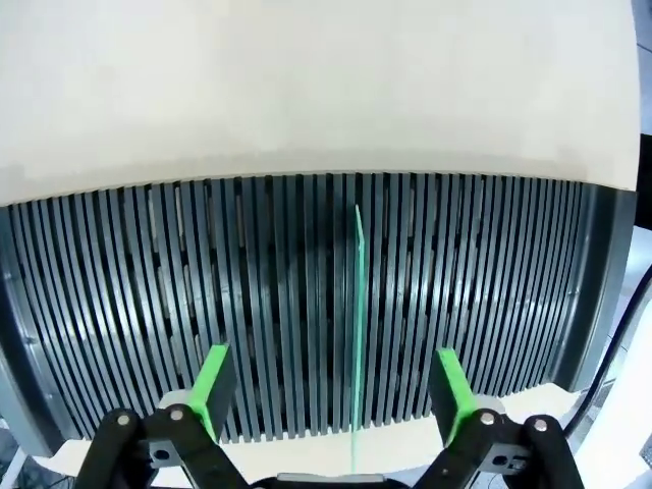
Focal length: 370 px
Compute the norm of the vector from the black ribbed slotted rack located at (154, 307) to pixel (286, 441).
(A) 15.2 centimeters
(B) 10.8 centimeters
(A)

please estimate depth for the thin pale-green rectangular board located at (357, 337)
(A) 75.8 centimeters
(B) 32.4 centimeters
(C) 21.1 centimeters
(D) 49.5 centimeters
(C)

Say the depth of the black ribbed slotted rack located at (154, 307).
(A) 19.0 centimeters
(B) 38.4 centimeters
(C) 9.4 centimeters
(A)

